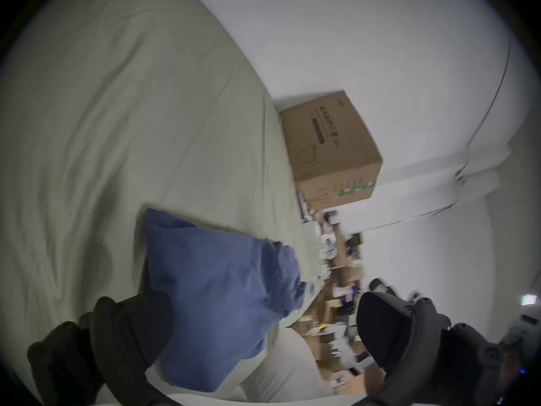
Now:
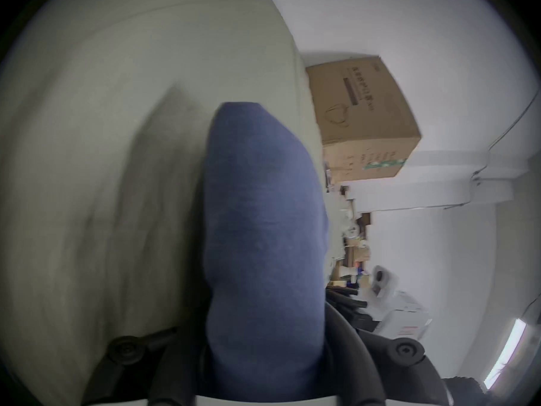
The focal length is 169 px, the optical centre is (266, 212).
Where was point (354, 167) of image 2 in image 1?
[329, 196]
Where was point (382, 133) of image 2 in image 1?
[346, 165]
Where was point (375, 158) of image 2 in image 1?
[346, 186]
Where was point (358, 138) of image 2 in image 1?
[326, 173]
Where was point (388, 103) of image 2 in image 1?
[351, 137]
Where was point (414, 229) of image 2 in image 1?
[402, 240]
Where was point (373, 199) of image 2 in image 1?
[360, 220]
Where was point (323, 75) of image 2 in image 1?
[295, 118]
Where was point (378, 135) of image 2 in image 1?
[343, 168]
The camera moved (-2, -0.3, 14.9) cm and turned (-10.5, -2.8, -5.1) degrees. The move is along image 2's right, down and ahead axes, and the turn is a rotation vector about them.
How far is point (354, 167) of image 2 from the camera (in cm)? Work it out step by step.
Same point in image 1: (329, 196)
Lens distortion: too large to triangulate
Depth by eye ≈ 86.1 cm
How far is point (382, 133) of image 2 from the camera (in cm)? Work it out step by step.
Same point in image 1: (346, 165)
Lens distortion: too large to triangulate
Depth by eye ≈ 55.4 cm
